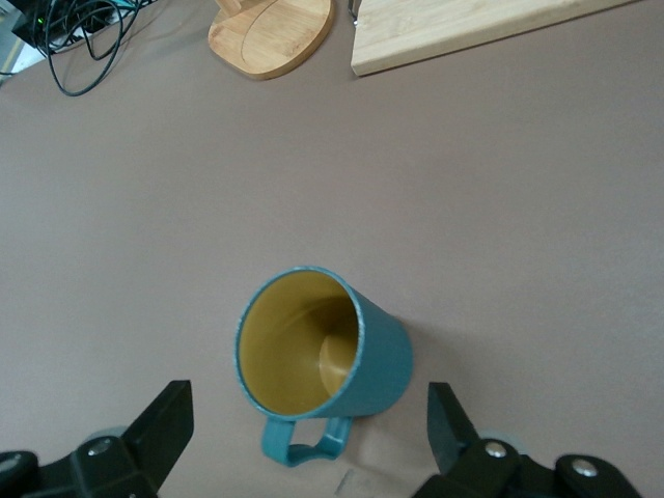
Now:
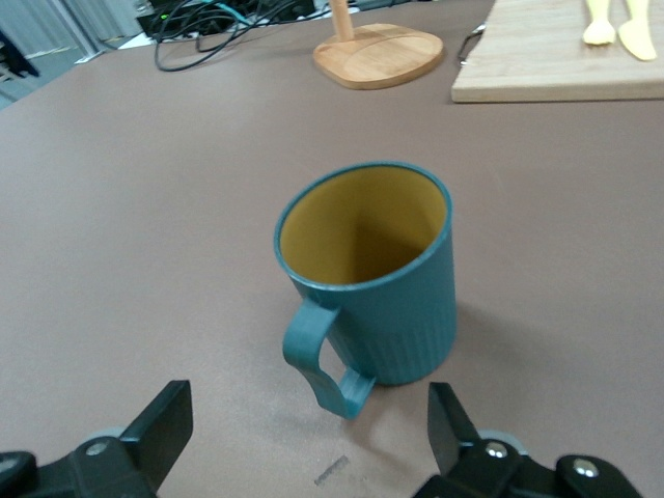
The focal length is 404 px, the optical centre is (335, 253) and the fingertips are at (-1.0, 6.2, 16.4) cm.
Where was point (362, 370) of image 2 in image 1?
[339, 415]
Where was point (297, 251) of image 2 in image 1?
[258, 371]
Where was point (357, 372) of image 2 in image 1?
[336, 417]
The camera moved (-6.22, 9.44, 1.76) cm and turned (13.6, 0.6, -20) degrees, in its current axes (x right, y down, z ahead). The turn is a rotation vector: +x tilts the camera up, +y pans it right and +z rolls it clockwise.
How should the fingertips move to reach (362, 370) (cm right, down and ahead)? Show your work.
Match in image 1: (339, 415)
Lens distortion: small
Without the rotation = (339, 415) rotated by (-13.6, -0.6, 20) degrees = (254, 528)
Disparity in y = 528 − 370 = 158 px
Pixels from centre = 528 − 253 = 275 px
Depth = (focal length × move down − pixels from centre × move ahead) ÷ disparity = (404 × 9.44 − 275 × 1.76) ÷ 158 = (3813.76 − 484) ÷ 158 = 3329.76 ÷ 158 = 21.1 cm
Right of the camera = (x − centre x) × depth ÷ focal length = (362 − 335) × 21.1 ÷ 404 = 1.4 cm
Down from the camera = (y − centre y) × depth ÷ focal length = (370 − 253) × 21.1 ÷ 404 = 6.1 cm
From the fingertips = (right, down, depth) − fingertips = (1.4, 6.1, 21.1) − (-1.0, 6.2, 16.4) = (2.4, -0.1, 4.7) cm
Would the fingertips close on that exact spot? no
